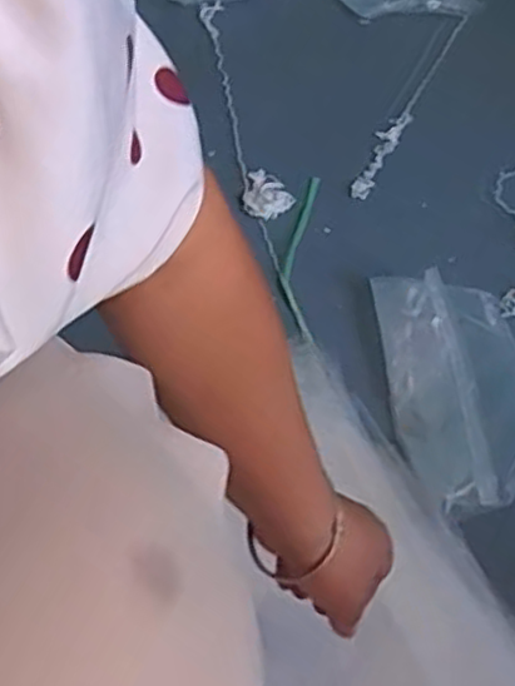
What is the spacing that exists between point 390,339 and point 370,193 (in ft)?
0.671

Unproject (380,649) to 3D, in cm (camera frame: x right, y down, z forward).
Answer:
(8.7, 21.3, 64.4)

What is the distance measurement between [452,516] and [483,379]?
0.437 ft

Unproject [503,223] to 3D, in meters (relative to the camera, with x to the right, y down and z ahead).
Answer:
(0.268, -0.134, 0.887)

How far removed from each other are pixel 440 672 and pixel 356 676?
0.059 m

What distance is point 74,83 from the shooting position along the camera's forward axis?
173mm

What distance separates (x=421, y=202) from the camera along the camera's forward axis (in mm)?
902

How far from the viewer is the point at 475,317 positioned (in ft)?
2.662

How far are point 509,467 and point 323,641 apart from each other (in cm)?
20.1

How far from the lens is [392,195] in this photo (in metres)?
0.913

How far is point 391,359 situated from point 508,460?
0.442ft

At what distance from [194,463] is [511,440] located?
0.513 m

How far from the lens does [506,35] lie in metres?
1.127

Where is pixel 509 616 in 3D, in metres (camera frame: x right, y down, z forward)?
(0.183, 0.193, 0.654)

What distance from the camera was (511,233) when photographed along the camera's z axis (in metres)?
0.880

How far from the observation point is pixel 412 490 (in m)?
0.702

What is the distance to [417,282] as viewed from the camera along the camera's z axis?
81.3 centimetres

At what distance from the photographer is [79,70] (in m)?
0.172
